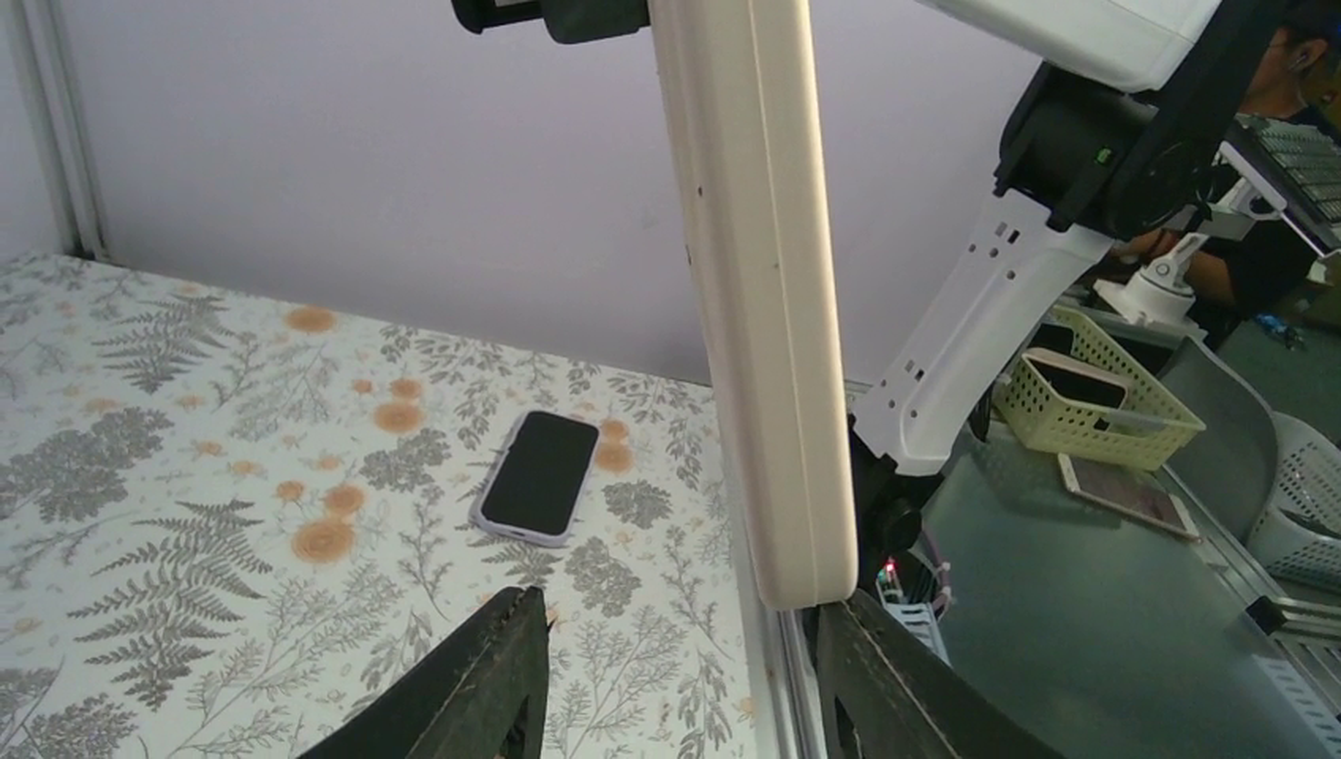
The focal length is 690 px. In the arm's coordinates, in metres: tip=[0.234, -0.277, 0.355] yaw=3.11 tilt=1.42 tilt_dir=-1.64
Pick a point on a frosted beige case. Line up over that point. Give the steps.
Frosted beige case: pixel (732, 51)
Where the gripper would land: (686, 625)
Offset right in the picture ~ -0.013 m, ignoring height (the point only appears right of the landing spot because of the viewpoint)
Offset up in the picture ~ 0.006 m
Picture right, in the arm's axes = (cos(yaw), sin(yaw)) = (cos(3.11), sin(3.11)) = (-1.000, 0.032)
Picture up, in the arm's axes = (-sin(yaw), cos(yaw)) = (-0.032, -1.000)
Move = offset right * picture right + offset up * picture up = -0.013 * (-1.000, 0.032) + 0.006 * (-0.032, -1.000) = (0.013, -0.006) m
Goal = tip + move = (0.234, -0.277) + (0.013, -0.006) = (0.247, -0.283) m
Length of the move = sqrt(0.013**2 + (-0.006)**2) = 0.014 m
Already lined up (within 0.02 m)? 0.014 < 0.02, so yes
